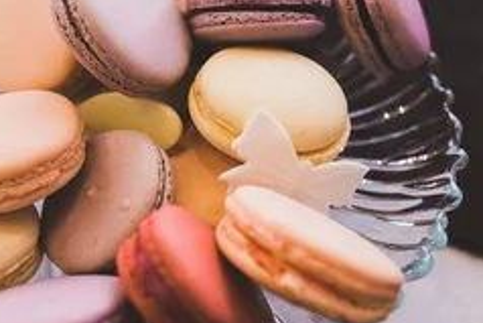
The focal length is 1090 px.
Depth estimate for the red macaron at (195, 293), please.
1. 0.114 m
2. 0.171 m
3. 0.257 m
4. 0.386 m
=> 3.
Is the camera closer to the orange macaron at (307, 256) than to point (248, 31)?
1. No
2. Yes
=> 2.
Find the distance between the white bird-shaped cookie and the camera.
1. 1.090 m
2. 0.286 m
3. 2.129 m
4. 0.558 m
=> 2.
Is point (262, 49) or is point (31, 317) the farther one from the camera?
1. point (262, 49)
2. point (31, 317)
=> 1.
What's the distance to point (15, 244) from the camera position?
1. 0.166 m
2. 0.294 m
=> 2.
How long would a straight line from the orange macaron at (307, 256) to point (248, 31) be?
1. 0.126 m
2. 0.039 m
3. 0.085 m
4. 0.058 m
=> 3.
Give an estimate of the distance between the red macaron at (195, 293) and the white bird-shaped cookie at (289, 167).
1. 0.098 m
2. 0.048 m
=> 2.
